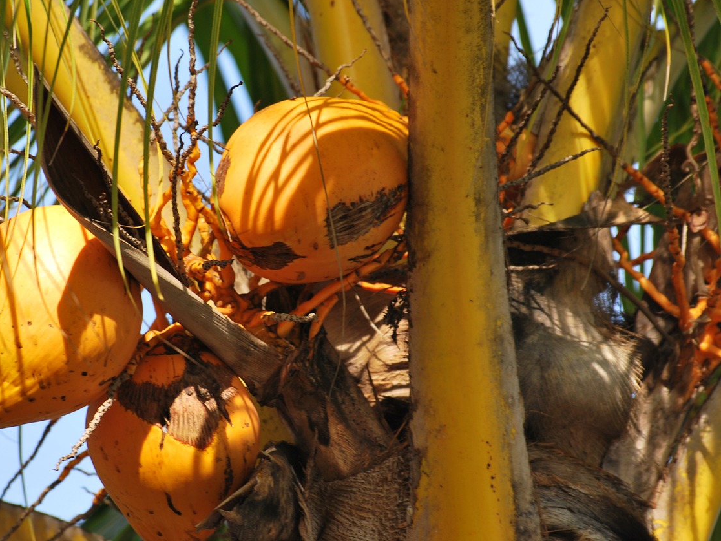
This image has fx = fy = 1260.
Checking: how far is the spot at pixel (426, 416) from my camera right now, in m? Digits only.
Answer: 1.30
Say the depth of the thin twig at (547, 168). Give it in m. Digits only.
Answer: 1.29
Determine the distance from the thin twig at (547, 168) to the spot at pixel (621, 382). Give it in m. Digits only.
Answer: 0.36
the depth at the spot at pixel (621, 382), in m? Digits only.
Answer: 1.52
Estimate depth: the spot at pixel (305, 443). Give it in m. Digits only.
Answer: 1.42
